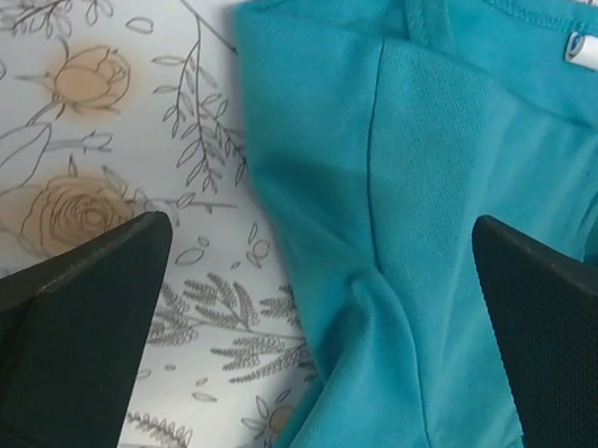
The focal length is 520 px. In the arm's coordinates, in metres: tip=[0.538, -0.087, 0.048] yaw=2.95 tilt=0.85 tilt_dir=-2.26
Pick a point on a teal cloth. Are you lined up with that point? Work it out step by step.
Teal cloth: pixel (418, 105)
Spot straight below the gripper: (291, 212)
Gap right in the picture: about 0.044 m
Gap up in the picture: about 0.033 m
Picture right, in the arm's axes = (cos(yaw), sin(yaw)) = (cos(2.95), sin(2.95)) = (-0.982, 0.190)
Picture up, in the arm's axes = (-sin(yaw), cos(yaw)) = (-0.190, -0.982)
Move = gap right * picture right + gap up * picture up = 0.044 * (-0.982, 0.190) + 0.033 * (-0.190, -0.982) = (-0.049, -0.024) m
Goal = tip + move = (0.538, -0.087) + (-0.049, -0.024) = (0.489, -0.111) m
Length of the move = sqrt((-0.049)^2 + (-0.024)^2) = 0.055 m
Lined up (within 0.02 m)? 0.055 >= 0.02, so no
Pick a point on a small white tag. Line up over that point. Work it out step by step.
Small white tag: pixel (590, 53)
Spot straight below the gripper: (291, 212)
Gap right in the picture: about 0.133 m
Gap up in the picture: about 0.053 m
Picture right, in the arm's axes = (cos(yaw), sin(yaw)) = (cos(2.95), sin(2.95)) = (-0.982, 0.190)
Picture up, in the arm's axes = (-sin(yaw), cos(yaw)) = (-0.190, -0.982)
Move = gap right * picture right + gap up * picture up = 0.133 * (-0.982, 0.190) + 0.053 * (-0.190, -0.982) = (-0.141, -0.027) m
Goal = tip + move = (0.538, -0.087) + (-0.141, -0.027) = (0.397, -0.114) m
Length of the move = sqrt((-0.141)^2 + (-0.027)^2) = 0.144 m
Lined up before moving (within 0.02 m)? 0.144 >= 0.02, so no
